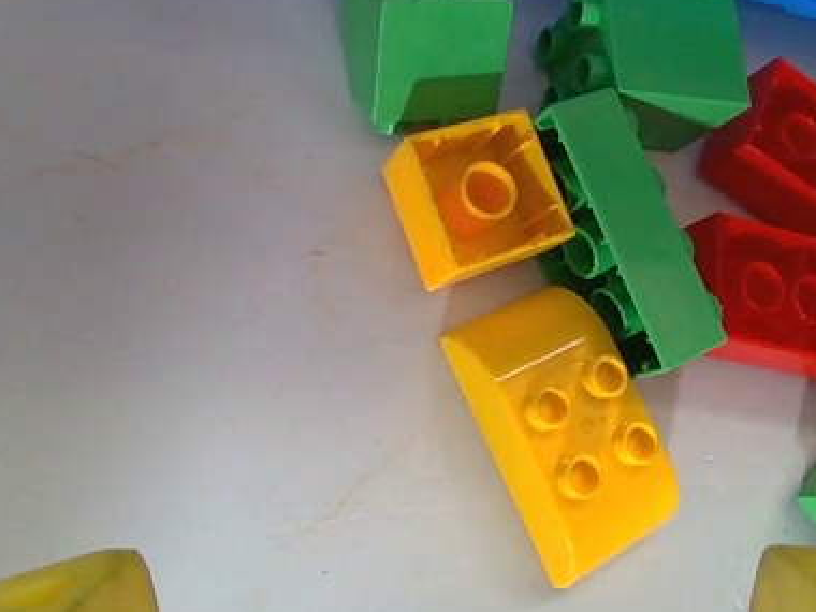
Approaching the long green brick at column 625, row 258 to sweep it over to the orange hollow brick at column 473, row 187: come at it from the left or right, in camera terms?
=> right
Sweeping across the image from its left edge, which of the long green brick at column 625, row 258 or the orange hollow brick at column 473, row 187 would the gripper draw level with first?
=> the orange hollow brick
